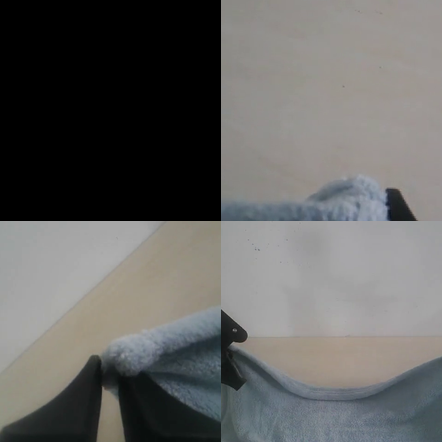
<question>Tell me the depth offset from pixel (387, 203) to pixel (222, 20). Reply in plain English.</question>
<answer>Pixel (222, 20) is farther by 0.210 metres.</answer>
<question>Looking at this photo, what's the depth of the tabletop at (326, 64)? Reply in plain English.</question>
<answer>It's about 0.325 metres away.</answer>
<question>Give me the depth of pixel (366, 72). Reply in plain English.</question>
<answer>0.336 metres.</answer>
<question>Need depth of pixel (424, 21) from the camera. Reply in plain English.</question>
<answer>Close to 0.402 metres.</answer>
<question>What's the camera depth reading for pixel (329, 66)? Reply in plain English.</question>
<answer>The depth is 0.325 metres.</answer>
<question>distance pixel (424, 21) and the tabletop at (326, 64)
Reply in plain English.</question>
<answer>About 0.143 metres.</answer>
